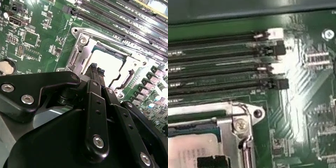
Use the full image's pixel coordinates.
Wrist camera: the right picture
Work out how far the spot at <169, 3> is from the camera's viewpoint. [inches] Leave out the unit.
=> 4.9
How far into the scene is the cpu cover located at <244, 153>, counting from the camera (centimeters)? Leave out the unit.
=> 18.8
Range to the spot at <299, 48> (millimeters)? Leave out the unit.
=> 197
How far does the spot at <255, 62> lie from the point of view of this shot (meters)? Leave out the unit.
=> 0.187
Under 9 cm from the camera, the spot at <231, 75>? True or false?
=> False
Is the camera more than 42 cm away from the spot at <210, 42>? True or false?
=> False
